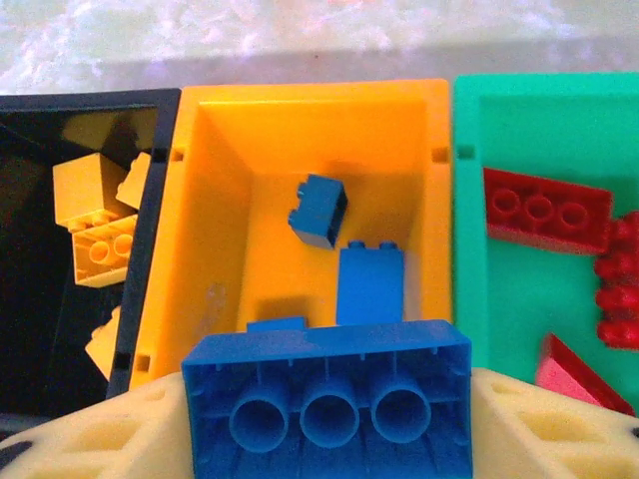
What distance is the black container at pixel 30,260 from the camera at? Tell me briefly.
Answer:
Estimated at 22.8 cm.
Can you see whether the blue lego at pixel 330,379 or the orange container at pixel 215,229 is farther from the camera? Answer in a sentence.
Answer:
The orange container is more distant.
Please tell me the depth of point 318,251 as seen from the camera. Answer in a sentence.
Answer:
Point 318,251 sits about 22.9 cm away.
